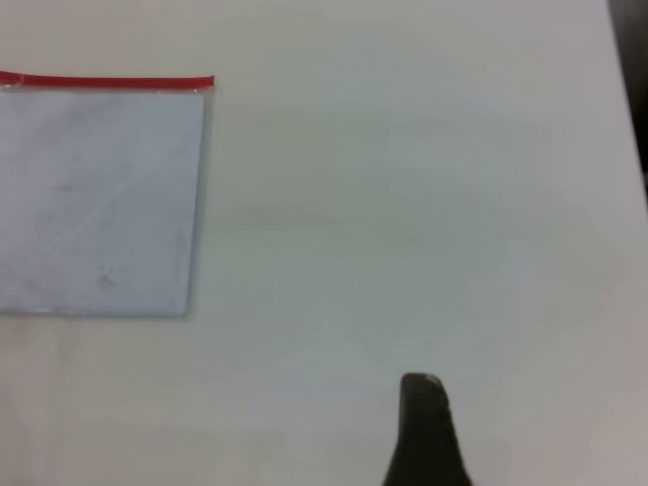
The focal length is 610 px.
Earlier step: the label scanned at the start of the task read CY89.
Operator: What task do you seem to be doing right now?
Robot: I can't tell for sure, but it probably involves handling the flat pouch on the table.
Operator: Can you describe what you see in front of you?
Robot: I see a pale, mostly empty tabletop with a flat, clear-looking pouch at the left that has a red strip along its top edge. A dark gripper finger pokes in at the bottom, and there is a dark area past the table's edge at the upper right.
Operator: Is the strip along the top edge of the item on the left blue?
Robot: No, it's red.
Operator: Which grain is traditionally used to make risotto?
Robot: Short-grain rice, such as arborio.
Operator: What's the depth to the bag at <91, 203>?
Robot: Around 549 mm
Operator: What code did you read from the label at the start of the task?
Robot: The label I scanned at the start read CY89.
